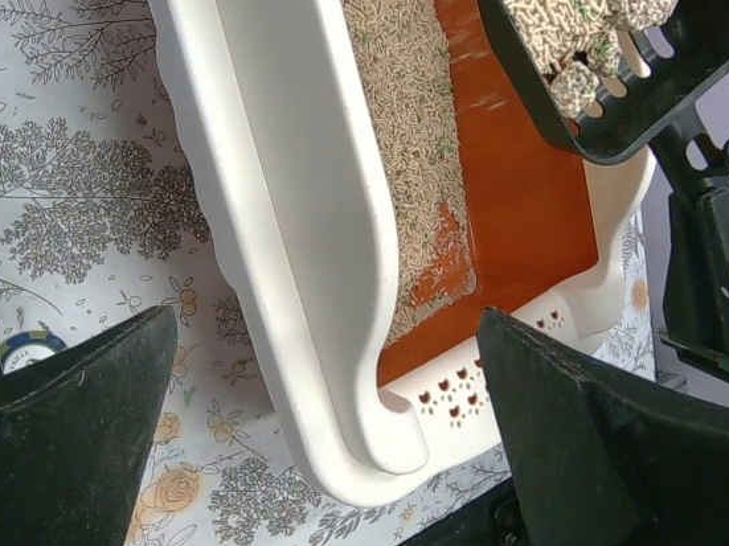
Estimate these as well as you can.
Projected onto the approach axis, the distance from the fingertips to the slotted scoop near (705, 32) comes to 14cm.
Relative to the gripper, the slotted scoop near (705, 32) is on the right.
